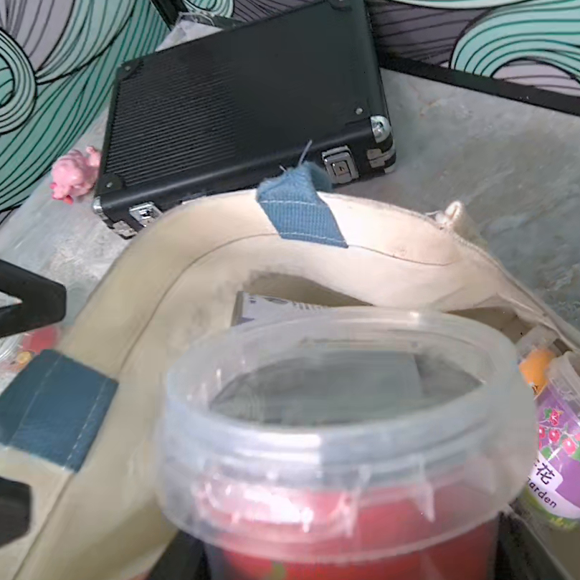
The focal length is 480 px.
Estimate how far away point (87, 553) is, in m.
0.211
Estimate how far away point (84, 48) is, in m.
0.640
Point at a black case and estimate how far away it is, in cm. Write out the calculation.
Position in the image: (266, 93)
Edges: (104, 144), (380, 77)
Size in pixels = √((380 − 104)² + (144 − 77)²) = 284 px
Actual size ≈ 29.1 cm
Distance = focal length × actual size / size in pixels = 480 × 29.1 / 284 = 49.2 cm
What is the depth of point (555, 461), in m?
0.243
